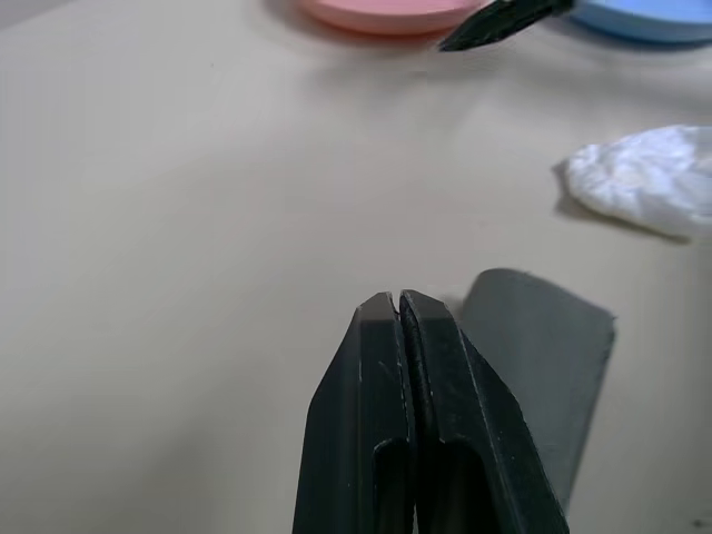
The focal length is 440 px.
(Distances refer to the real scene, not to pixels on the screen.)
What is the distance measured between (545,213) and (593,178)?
0.035 metres

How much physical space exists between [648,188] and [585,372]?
151mm

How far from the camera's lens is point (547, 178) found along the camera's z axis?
0.833 ft

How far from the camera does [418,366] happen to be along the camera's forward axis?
2.66 inches

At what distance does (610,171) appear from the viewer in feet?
0.805

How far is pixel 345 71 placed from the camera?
320mm

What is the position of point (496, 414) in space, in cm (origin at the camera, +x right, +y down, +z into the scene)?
(2.0, 2.1, 6.2)

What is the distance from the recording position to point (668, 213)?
233 mm

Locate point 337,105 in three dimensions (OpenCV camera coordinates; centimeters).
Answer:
(-1.3, -11.1, 29.6)

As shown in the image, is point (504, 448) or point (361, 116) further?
point (361, 116)

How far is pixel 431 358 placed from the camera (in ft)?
0.222

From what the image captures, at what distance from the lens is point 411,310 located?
0.259ft

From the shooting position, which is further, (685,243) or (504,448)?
(685,243)

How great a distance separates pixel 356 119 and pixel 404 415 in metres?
0.255

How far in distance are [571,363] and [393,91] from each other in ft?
0.748

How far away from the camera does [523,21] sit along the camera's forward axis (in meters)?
0.265

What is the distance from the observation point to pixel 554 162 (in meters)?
0.262

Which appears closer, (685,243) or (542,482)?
(542,482)

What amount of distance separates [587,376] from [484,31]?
0.730 feet

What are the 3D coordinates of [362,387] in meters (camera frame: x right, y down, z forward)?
(0.001, 0.017, 0.064)
